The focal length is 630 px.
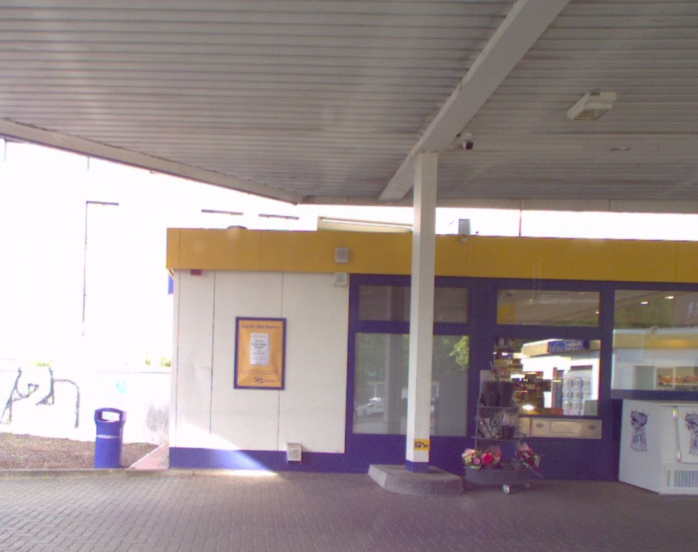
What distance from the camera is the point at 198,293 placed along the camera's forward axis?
9.25 meters

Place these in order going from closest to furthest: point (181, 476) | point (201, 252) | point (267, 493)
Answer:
point (267, 493), point (181, 476), point (201, 252)

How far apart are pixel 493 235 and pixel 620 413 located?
3151 mm

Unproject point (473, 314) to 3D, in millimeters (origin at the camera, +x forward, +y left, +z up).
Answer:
(9881, -1744, -582)

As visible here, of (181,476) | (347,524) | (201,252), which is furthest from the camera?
(201,252)

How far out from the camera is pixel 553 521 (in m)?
6.96

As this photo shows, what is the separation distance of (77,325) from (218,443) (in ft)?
104

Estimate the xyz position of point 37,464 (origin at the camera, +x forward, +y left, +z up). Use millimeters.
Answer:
(9030, 4955, -2876)

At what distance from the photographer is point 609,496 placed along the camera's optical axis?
333 inches

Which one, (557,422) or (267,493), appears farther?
(557,422)

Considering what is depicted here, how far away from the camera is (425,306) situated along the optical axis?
28.9 ft

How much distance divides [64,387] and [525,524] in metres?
12.0

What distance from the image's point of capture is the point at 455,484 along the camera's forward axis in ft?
26.2

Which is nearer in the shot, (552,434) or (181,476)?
(181,476)

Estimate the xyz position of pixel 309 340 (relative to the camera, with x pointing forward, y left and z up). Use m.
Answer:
(9.39, 0.63, -0.92)

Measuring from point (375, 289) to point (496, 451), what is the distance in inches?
113

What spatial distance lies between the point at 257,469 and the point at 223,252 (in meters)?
3.20

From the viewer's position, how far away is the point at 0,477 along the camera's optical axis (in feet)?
27.1

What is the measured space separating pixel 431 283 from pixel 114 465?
5.25m

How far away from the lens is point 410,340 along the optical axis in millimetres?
9003

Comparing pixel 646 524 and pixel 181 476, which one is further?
pixel 181 476

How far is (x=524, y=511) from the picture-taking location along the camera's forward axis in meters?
7.27

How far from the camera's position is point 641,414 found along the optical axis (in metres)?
9.39
